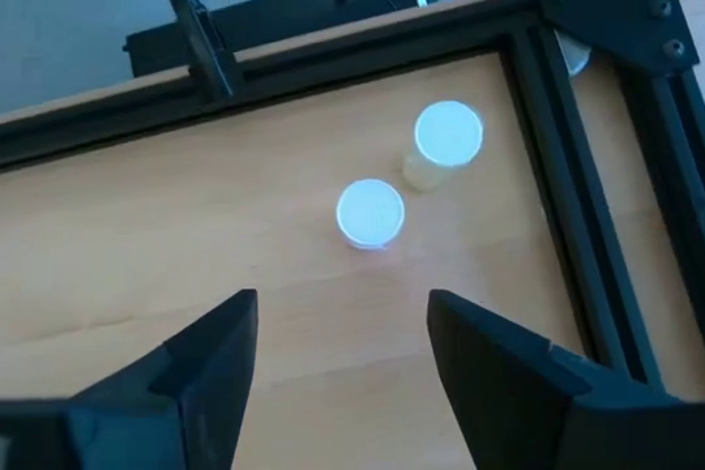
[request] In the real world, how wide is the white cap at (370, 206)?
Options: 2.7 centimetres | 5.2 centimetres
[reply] 2.7 centimetres
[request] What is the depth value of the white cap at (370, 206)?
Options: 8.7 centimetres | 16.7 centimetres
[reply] 16.7 centimetres
